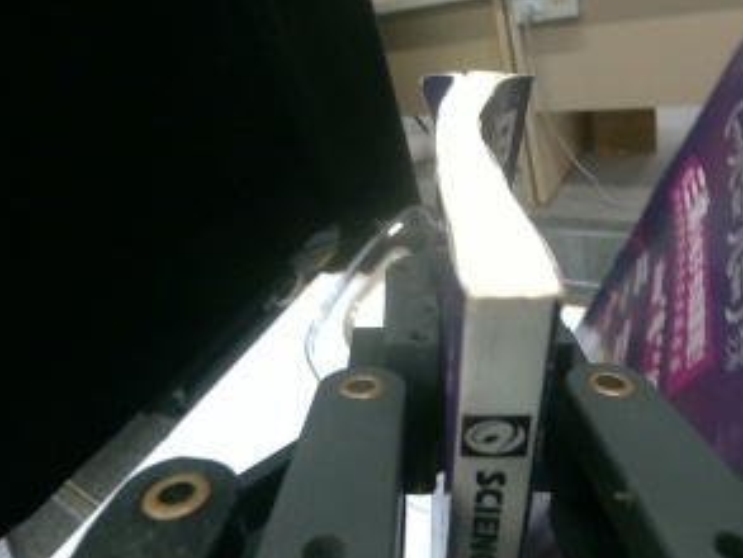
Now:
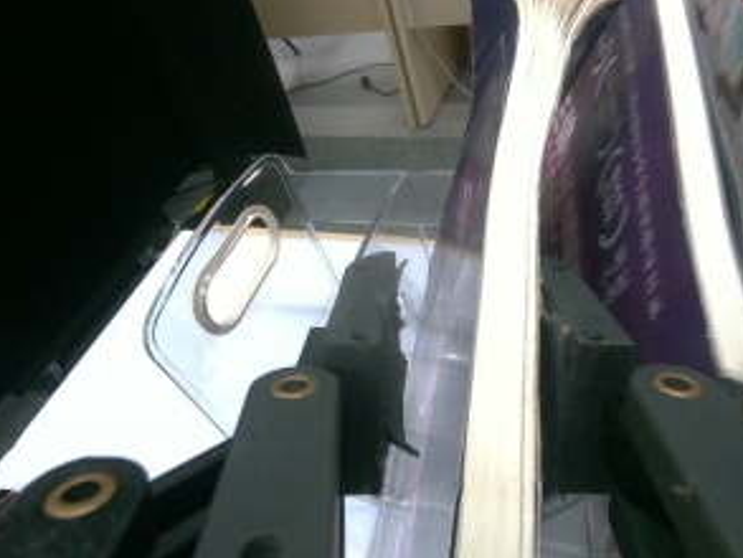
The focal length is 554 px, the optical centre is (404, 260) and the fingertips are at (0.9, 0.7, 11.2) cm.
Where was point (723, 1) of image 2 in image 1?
out of view
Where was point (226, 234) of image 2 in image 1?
[366, 279]
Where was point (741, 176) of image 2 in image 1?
out of view
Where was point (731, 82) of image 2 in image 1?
out of view
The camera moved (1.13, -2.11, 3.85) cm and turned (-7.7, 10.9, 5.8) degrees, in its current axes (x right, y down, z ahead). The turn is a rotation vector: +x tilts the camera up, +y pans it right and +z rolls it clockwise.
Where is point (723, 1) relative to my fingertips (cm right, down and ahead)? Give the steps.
Same point in image 1: out of view, so can't triangulate
Depth: about 13.1 cm
Right of the camera = (x - centre x) * depth / focal length = (723 - 404) * 13.1 / 554 = 7.5 cm
Down from the camera = (y - centre y) * depth / focal length = (1 - 260) * 13.1 / 554 = -6.1 cm
From the fingertips = (right, down, depth) - fingertips = (7.5, -6.1, 13.1) - (0.9, 0.7, 11.2) = (6.6, -6.8, 1.9) cm
Between the fingers? no
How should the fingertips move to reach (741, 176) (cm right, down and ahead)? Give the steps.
Same point in image 1: out of view, so can't triangulate
Depth: about 12.9 cm
Right of the camera = (x - centre x) * depth / focal length = (741 - 404) * 12.9 / 554 = 7.8 cm
Down from the camera = (y - centre y) * depth / focal length = (176 - 260) * 12.9 / 554 = -2.0 cm
From the fingertips = (right, down, depth) - fingertips = (7.8, -2.0, 12.9) - (0.9, 0.7, 11.2) = (6.9, -2.7, 1.7) cm
Between the fingers? no
